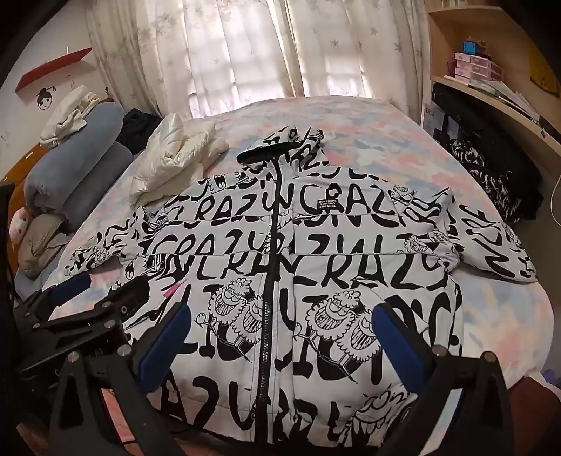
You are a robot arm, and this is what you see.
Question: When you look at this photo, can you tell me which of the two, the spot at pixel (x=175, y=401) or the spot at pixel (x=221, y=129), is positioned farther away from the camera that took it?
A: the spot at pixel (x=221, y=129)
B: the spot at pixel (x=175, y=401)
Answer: A

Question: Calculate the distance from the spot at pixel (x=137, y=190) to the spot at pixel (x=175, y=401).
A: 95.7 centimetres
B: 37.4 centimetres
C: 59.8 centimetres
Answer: C

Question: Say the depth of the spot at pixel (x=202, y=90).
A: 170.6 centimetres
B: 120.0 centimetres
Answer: B

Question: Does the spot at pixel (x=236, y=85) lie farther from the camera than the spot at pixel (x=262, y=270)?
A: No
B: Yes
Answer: B

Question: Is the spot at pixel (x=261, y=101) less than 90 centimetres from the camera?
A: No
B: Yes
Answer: A

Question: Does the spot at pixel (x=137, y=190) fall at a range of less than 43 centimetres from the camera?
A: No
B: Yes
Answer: A

